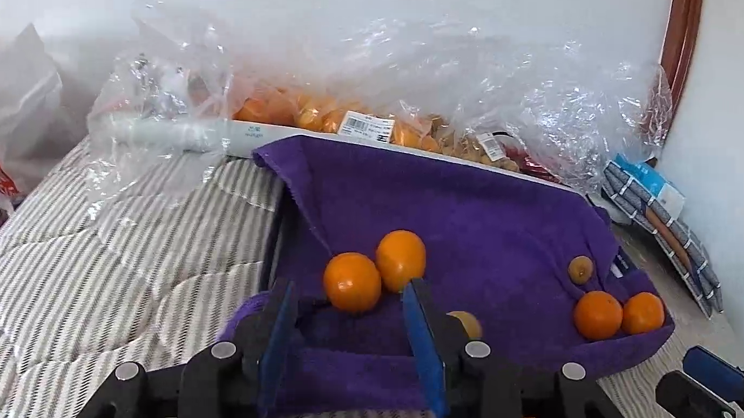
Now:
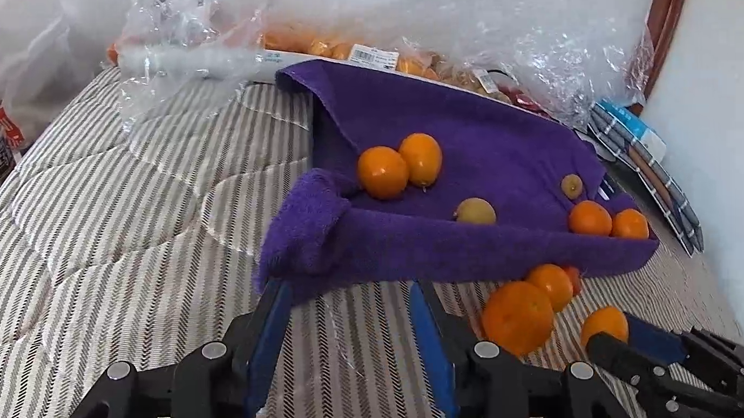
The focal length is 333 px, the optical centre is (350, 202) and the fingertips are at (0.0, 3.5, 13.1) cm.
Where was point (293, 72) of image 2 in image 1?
[267, 153]
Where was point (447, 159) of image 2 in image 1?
[435, 253]
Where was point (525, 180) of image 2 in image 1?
[527, 266]
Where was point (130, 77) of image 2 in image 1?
[99, 157]
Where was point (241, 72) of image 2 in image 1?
[219, 148]
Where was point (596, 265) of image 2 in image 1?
[601, 368]
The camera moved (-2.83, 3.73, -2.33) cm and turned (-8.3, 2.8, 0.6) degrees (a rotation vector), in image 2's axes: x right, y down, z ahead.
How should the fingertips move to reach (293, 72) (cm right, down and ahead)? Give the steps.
Same point in image 1: (267, 153)
Lens distortion: small
With the camera's turn undone = (267, 153) rotated by (8.3, -2.8, -0.6) degrees = (246, 102)
Parallax in x = 246 - 293 = -47 px
Pixels from centre = 246 - 350 = -104 px
Depth = (focal length × move right - pixels from centre × move ahead) / parallax = (333 × (-2.83) - (-104) × (-2.33)) / (-47) = (-942.39 - 242.32) / (-47) = -1184.71 / (-47) = 25.2 cm
Right of the camera ≈ -4.5 cm
Down from the camera ≈ -10.5 cm
From the fingertips = (right, down, depth) - fingertips = (-4.5, -10.5, 25.2) - (0.0, 3.5, 13.1) = (-4.5, -14.0, 12.1) cm
Would closing now pinch that exact spot? no
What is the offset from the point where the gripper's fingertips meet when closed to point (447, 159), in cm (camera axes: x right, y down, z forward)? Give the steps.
Same point in image 1: (435, 253)
Lens distortion: too large to triangulate
Depth by eye ≈ 27.1 cm
Right of the camera ≈ 8.2 cm
Down from the camera ≈ -3.6 cm
From the fingertips = (right, down, depth) - fingertips = (8.2, -3.6, 27.1) - (0.0, 3.5, 13.1) = (8.2, -7.1, 14.0) cm
Would closing now pinch that exact spot? no
